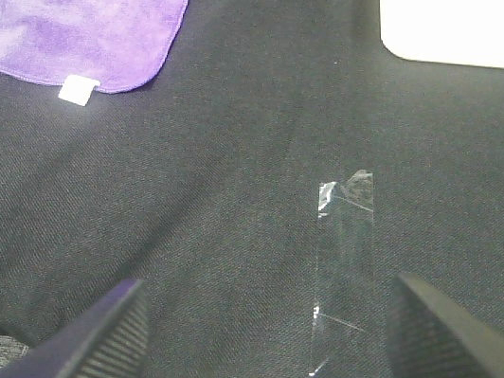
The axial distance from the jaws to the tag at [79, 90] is 35.6 cm.
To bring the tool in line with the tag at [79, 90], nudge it left.
